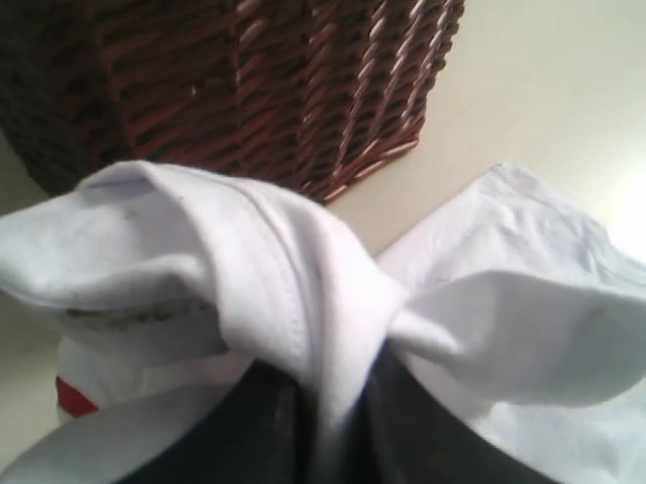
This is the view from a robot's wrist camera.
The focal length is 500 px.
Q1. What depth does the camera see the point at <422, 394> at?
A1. Close to 81 mm.

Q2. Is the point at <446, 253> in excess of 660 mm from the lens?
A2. nope

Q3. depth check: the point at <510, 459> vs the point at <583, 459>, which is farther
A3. The point at <583, 459>, by depth.

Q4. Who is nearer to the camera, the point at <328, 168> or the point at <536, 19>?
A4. Going with the point at <328, 168>.

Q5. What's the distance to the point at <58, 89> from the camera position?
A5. The point at <58, 89> sits about 189 mm away.

